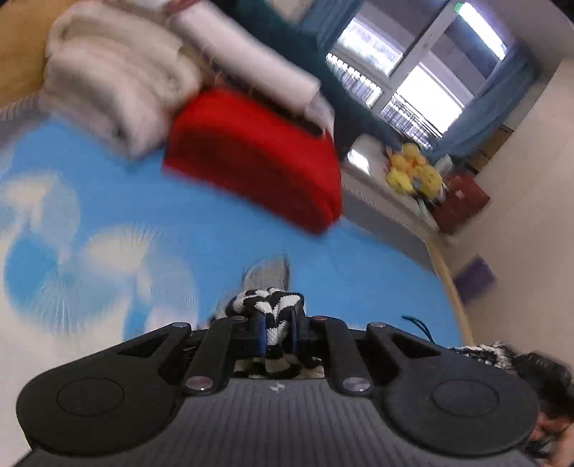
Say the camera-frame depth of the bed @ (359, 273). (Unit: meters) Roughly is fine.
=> That's 0.91 m.
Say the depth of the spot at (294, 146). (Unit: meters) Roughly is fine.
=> That's 0.76 m.
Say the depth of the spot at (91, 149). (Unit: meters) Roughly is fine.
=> That's 0.60 m.
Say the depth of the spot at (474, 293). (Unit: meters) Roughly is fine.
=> That's 1.27 m.
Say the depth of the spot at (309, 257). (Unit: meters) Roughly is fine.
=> That's 0.83 m.
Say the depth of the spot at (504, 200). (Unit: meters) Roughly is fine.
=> That's 1.18 m.
